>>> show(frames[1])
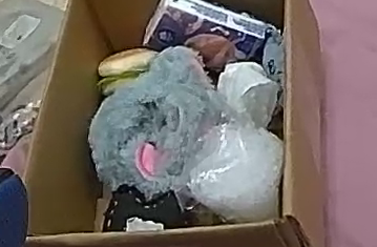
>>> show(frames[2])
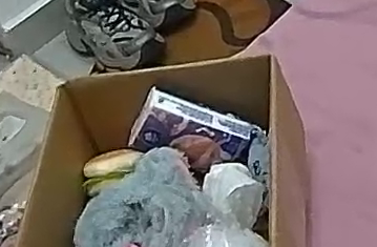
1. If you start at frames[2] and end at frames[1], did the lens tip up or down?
down
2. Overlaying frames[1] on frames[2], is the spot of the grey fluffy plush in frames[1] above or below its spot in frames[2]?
above
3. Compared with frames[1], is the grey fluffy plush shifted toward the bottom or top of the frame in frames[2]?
bottom
